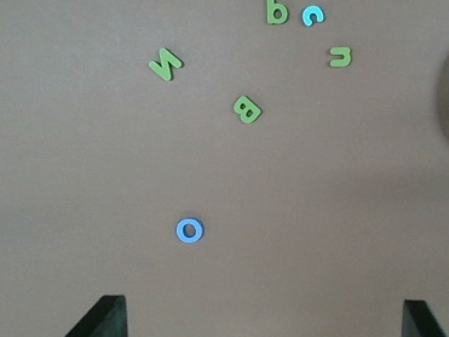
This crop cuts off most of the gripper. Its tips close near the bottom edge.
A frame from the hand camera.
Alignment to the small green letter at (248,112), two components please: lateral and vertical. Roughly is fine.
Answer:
left 5 cm, up 7 cm
